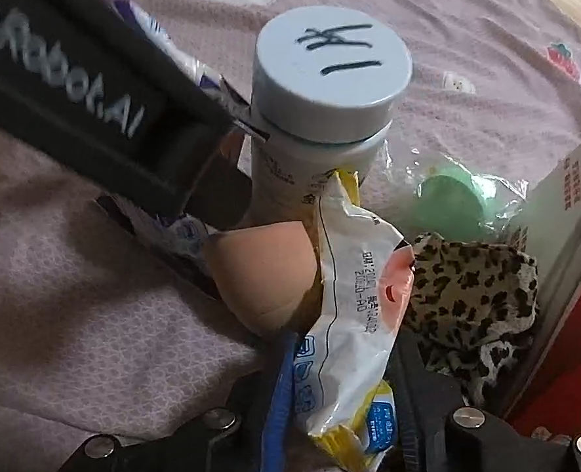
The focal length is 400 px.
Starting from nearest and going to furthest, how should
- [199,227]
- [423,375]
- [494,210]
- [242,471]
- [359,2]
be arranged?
1. [242,471]
2. [423,375]
3. [199,227]
4. [494,210]
5. [359,2]

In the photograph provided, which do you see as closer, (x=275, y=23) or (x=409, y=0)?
(x=275, y=23)

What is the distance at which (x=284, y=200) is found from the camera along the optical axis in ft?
0.434

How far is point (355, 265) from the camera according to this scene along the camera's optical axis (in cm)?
11.4

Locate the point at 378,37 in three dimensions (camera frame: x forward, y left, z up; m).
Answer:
(0.108, -0.024, 0.059)

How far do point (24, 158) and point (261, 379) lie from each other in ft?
0.556

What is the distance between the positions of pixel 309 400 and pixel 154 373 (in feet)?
0.223

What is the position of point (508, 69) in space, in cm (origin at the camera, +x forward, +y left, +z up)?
(31.5, -19.9, 15.8)

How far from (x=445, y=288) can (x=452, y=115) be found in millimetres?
175

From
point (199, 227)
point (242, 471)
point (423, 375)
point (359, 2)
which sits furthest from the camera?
point (359, 2)

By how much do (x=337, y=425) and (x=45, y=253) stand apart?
0.450ft

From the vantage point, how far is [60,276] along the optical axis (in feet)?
0.484

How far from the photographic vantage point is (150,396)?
0.427 ft

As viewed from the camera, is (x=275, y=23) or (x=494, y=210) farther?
(x=494, y=210)

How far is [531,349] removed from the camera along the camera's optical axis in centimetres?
10.4

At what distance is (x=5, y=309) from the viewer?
13.5 centimetres

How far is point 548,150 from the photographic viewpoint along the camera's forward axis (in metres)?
0.257

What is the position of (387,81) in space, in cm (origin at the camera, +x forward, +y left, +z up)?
(10.1, -2.5, 4.2)

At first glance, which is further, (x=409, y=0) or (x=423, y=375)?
(x=409, y=0)

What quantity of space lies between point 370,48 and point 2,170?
0.600 feet

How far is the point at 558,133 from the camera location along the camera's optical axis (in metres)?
0.274

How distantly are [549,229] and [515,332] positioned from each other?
48mm

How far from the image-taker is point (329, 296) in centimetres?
11.2
